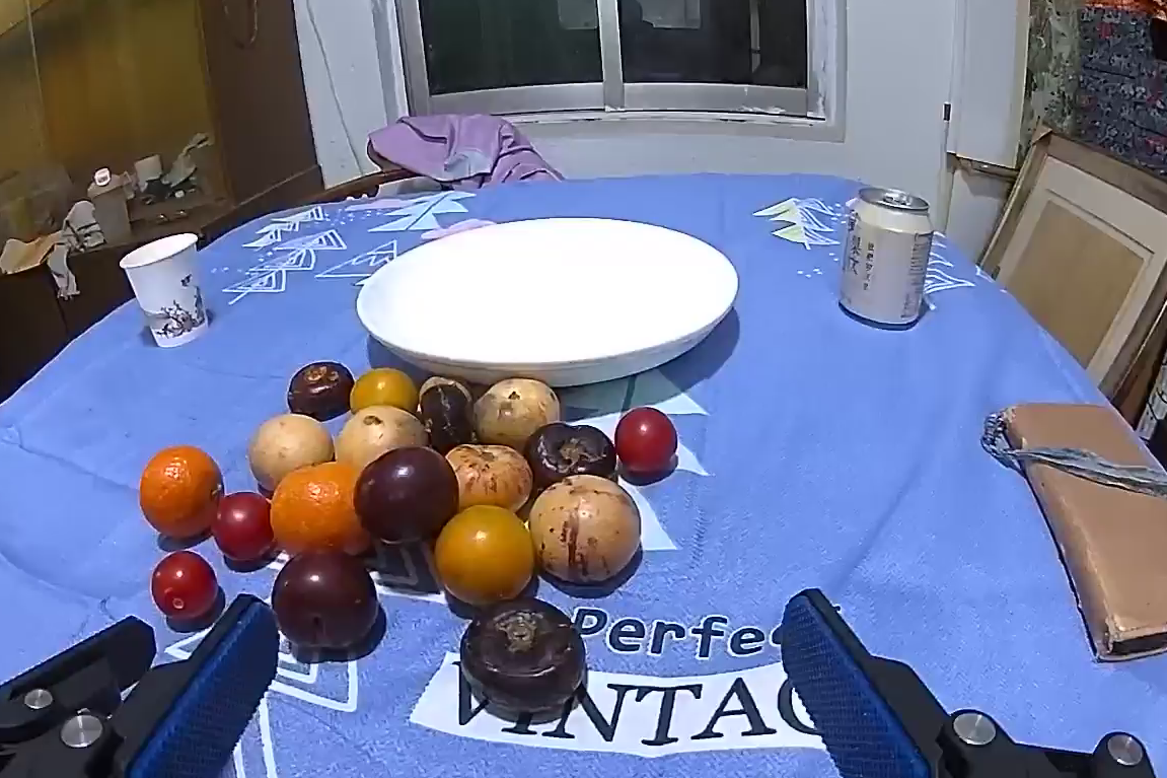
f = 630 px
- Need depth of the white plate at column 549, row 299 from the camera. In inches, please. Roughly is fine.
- Depth: 18 inches.
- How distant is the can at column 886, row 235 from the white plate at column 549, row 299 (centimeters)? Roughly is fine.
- I get 25 centimeters.
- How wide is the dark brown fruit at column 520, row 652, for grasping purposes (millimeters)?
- Probably around 41 millimeters.
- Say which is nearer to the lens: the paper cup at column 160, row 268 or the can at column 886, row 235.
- Closer: the can
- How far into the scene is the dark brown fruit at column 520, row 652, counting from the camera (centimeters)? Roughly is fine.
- I'd say 19 centimeters.
